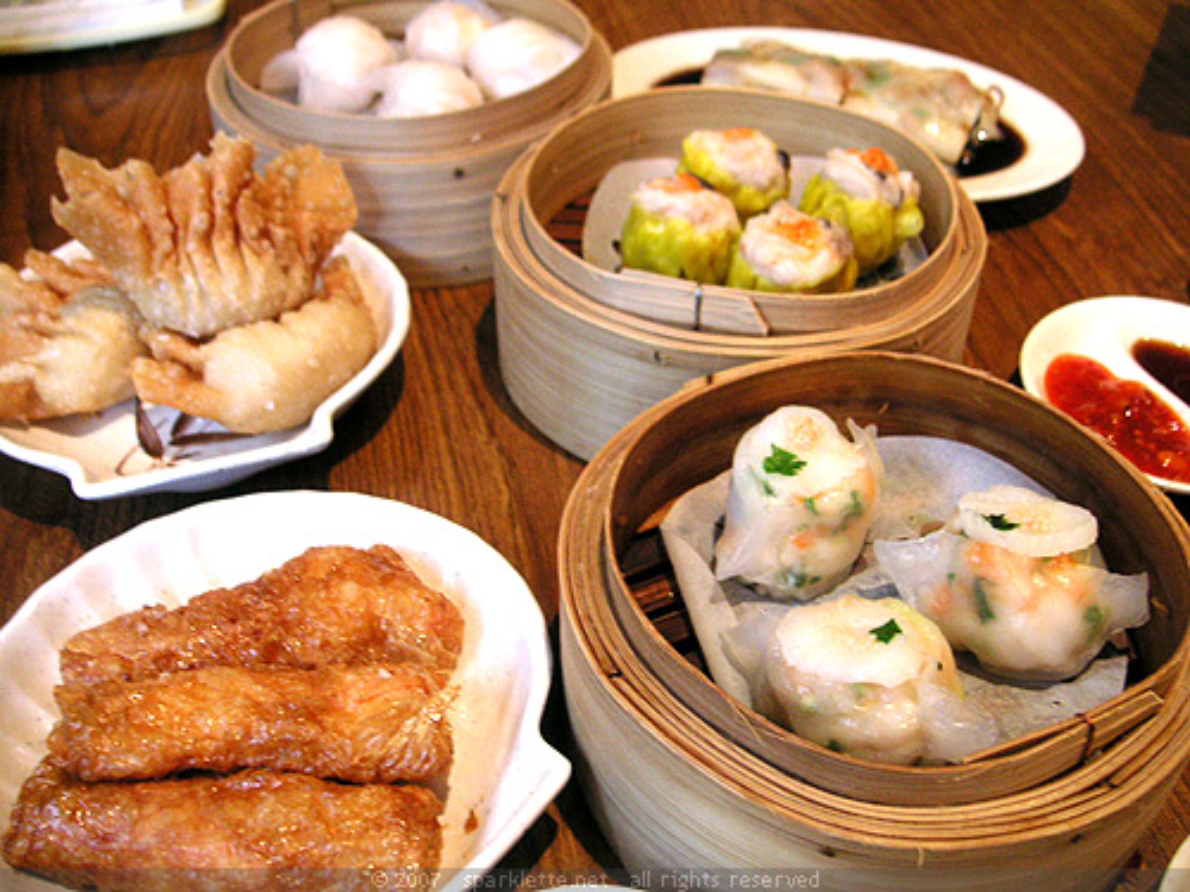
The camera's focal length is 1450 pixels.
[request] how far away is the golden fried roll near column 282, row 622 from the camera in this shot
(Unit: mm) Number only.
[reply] 363
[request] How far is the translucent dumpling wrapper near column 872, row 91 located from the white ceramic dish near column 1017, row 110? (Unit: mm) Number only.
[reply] 60
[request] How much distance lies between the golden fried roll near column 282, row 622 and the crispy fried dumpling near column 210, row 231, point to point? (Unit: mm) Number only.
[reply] 123
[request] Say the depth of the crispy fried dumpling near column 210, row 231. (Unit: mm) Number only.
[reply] 418
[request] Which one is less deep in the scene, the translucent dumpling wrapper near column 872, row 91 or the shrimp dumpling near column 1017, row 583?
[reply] shrimp dumpling
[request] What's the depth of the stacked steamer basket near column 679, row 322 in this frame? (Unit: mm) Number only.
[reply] 406
